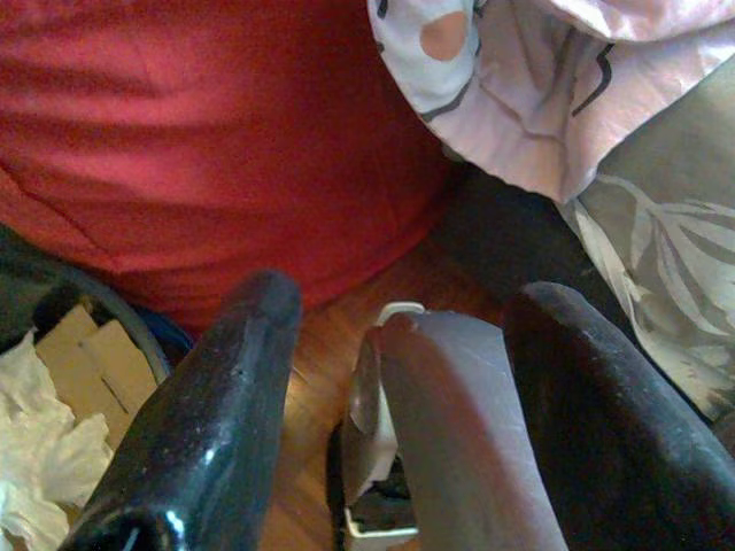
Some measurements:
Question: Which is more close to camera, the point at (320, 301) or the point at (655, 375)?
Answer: The nearer one is the point at (655, 375).

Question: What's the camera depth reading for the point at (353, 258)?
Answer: I'd say 52.9 centimeters.

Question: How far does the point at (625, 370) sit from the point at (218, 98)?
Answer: roughly 23.7 centimeters

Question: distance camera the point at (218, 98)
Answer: Looks like 24.4 centimeters.

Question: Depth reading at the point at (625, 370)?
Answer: 6.7 centimeters, roughly.

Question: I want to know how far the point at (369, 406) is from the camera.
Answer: I'd say 29.2 centimeters.

